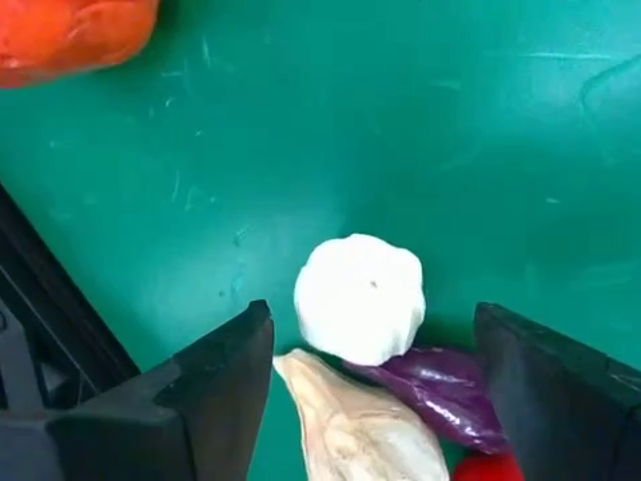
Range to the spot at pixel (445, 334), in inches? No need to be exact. 5in
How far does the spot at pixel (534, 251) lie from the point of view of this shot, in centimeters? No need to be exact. 12cm
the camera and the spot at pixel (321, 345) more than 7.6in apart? no
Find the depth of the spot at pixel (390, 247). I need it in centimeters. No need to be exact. 12cm
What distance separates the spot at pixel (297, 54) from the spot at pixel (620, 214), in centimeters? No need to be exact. 10cm
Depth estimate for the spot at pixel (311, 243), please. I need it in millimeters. 139mm
